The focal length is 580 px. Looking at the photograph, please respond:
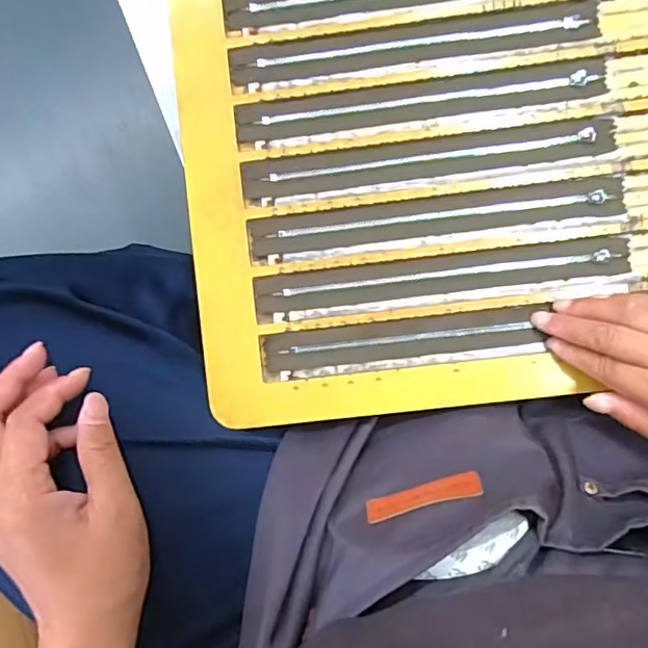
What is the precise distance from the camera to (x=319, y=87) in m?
0.41

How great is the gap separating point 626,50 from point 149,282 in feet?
1.25

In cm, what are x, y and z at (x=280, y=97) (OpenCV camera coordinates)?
(-3.1, -16.1, 41.3)

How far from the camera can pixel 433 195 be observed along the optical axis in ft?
1.32

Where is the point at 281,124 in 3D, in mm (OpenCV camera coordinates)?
(-30, -143, 417)

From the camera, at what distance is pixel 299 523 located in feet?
1.17

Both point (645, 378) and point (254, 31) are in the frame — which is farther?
point (254, 31)

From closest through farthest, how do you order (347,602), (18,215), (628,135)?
(347,602), (628,135), (18,215)

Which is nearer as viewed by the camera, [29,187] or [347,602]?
[347,602]

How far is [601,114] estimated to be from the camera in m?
0.40

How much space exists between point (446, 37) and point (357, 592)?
0.36m

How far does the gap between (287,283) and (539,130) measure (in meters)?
0.20

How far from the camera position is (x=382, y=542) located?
0.33 meters

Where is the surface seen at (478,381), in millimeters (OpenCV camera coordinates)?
(107, 39, 399)

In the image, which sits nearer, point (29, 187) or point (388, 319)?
point (388, 319)

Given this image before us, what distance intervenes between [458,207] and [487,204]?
0.066 ft

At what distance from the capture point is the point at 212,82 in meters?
0.42

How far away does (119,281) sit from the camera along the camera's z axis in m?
0.43

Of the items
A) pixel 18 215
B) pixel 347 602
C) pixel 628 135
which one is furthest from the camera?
pixel 18 215

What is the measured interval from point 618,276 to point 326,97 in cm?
23.8

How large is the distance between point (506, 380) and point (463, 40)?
0.24m

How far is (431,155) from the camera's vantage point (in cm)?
40.6

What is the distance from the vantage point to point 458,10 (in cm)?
40.6
